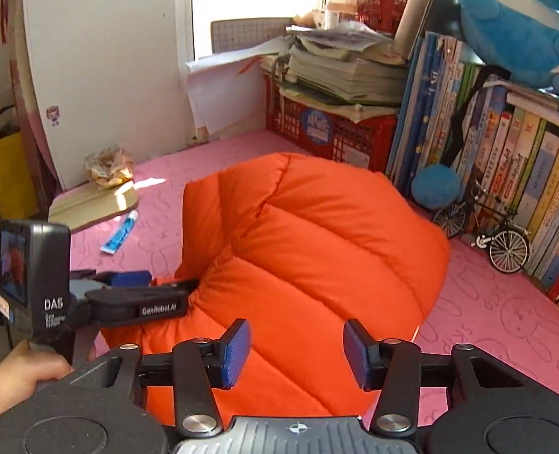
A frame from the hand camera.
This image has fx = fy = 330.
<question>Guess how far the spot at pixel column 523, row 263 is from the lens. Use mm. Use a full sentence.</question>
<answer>The spot at pixel column 523, row 263 has a depth from the camera of 389 millimetres.</answer>
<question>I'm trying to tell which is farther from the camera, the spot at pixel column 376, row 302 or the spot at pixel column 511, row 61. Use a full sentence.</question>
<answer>Of the pair the spot at pixel column 376, row 302 and the spot at pixel column 511, row 61, the one farther out is the spot at pixel column 511, row 61.</answer>
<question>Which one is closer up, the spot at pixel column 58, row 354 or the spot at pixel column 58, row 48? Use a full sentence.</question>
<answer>Weighing the spot at pixel column 58, row 354 against the spot at pixel column 58, row 48 for camera distance, the nearer is the spot at pixel column 58, row 354.</answer>
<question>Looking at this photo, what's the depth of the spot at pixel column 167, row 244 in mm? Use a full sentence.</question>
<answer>From the viewpoint of this photo, the spot at pixel column 167, row 244 is 453 millimetres away.</answer>
